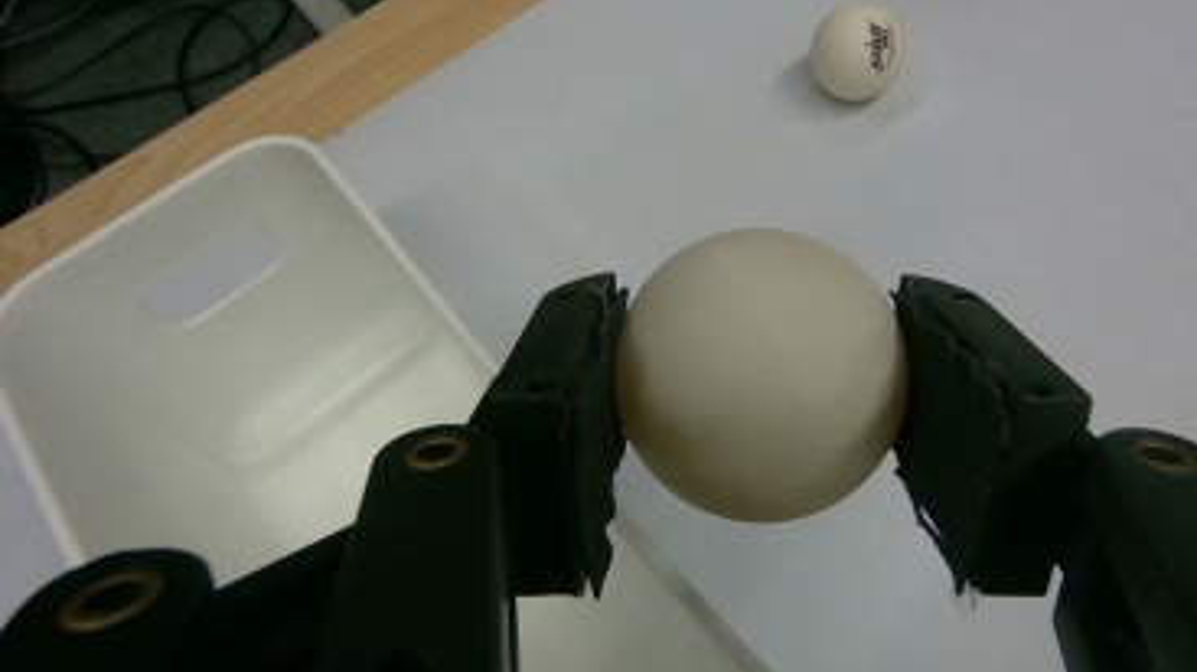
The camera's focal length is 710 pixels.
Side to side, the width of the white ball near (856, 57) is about 3.9 cm.
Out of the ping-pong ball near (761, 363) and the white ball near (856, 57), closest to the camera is the ping-pong ball.
